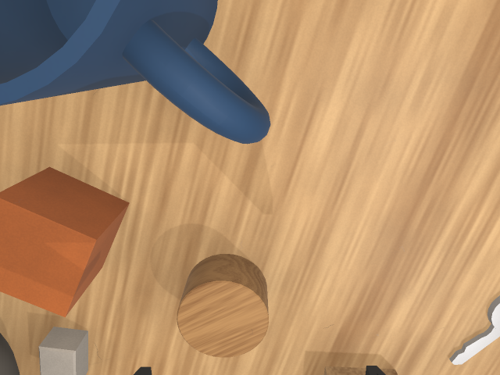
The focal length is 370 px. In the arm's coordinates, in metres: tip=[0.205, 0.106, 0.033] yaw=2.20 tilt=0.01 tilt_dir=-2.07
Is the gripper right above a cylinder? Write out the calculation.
Cylinder: pixel (224, 306)
Where the gripper would land: (257, 311)
Gap right in the image: about -0.014 m
Gap up in the image: about 0.003 m
Image right, in the arm's axes = (cos(yaw), sin(yaw)) = (cos(2.20), sin(2.20)) = (-0.589, 0.808)
Image up, in the arm's axes = (-sin(yaw), cos(yaw)) = (-0.808, -0.589)
Move = gap right * image right + gap up * image up = -0.014 * (-0.589, 0.808) + 0.003 * (-0.808, -0.589) = (0.006, -0.013) m
Target = tip + move = (0.205, 0.106) + (0.006, -0.013) = (0.211, 0.093) m
Distance to move = sqrt(0.006^2 + (-0.013)^2) = 0.014 m
Lined up (within 0.02 m)? 0.014 < 0.02, so yes
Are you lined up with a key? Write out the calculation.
Key: pixel (480, 338)
Where the gripper would land: (257, 311)
Gap right in the image: about 0.119 m
Gap up in the image: about -0.035 m
Image right, in the arm's axes = (cos(yaw), sin(yaw)) = (cos(2.20), sin(2.20)) = (-0.589, 0.808)
Image up, in the arm's axes = (-sin(yaw), cos(yaw)) = (-0.808, -0.589)
Move = gap right * image right + gap up * image up = 0.119 * (-0.589, 0.808) + (-0.035) * (-0.808, -0.589) = (-0.042, 0.117) m
Target = tip + move = (0.205, 0.106) + (-0.042, 0.117) = (0.163, 0.223) m
Distance to move = sqrt((-0.042)^2 + 0.117^2) = 0.124 m
Lined up (within 0.02 m)? 0.124 >= 0.02, so no
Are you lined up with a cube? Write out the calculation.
Cube: pixel (55, 238)
Where the gripper would land: (257, 311)
Gap right in the image: about -0.076 m
Gap up in the image: about 0.045 m
Image right, in the arm's axes = (cos(yaw), sin(yaw)) = (cos(2.20), sin(2.20)) = (-0.589, 0.808)
Image up, in the arm's axes = (-sin(yaw), cos(yaw)) = (-0.808, -0.589)
Move = gap right * image right + gap up * image up = -0.076 * (-0.589, 0.808) + 0.045 * (-0.808, -0.589) = (0.008, -0.088) m
Target = tip + move = (0.205, 0.106) + (0.008, -0.088) = (0.213, 0.018) m
Distance to move = sqrt(0.008^2 + (-0.088)^2) = 0.088 m
Lined up (within 0.02 m)? 0.088 >= 0.02, so no
